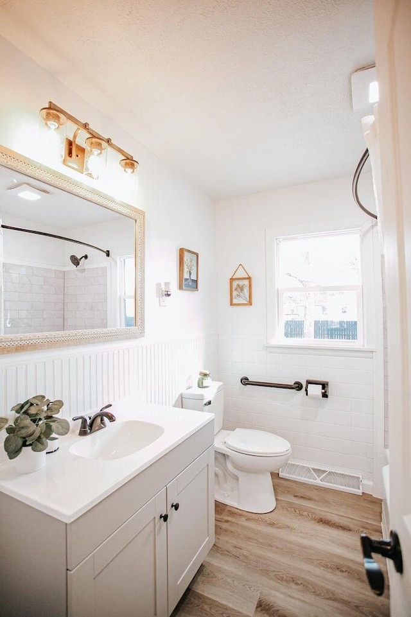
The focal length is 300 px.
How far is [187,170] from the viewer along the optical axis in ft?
7.49

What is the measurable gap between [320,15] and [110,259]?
1351mm

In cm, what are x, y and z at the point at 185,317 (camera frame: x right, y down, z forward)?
(-16, 7, 237)

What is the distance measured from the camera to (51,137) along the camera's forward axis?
4.30 feet

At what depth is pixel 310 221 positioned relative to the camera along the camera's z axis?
254 centimetres

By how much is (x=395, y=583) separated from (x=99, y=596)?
2.65 feet

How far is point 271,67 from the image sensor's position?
1323mm

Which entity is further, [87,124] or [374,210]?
[374,210]

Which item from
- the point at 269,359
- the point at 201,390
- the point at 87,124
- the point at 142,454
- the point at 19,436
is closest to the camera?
the point at 19,436

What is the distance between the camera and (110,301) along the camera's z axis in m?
1.60

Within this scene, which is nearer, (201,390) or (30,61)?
(30,61)

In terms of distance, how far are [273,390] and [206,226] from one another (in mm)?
1603

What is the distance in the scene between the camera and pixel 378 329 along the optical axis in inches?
89.4

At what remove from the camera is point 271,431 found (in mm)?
2631

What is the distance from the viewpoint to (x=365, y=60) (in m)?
1.28

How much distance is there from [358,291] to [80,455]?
2.26 m

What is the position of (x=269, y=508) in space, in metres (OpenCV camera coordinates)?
(0.44, 1.36, 2.02)

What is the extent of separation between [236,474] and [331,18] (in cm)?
248

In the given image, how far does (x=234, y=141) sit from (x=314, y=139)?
0.51m

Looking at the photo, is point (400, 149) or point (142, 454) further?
point (142, 454)

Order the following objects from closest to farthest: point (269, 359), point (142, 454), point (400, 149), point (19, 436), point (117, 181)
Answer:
1. point (400, 149)
2. point (19, 436)
3. point (142, 454)
4. point (117, 181)
5. point (269, 359)

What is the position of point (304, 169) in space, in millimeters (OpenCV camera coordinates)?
(774, -1082, 2307)

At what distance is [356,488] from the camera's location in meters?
2.24
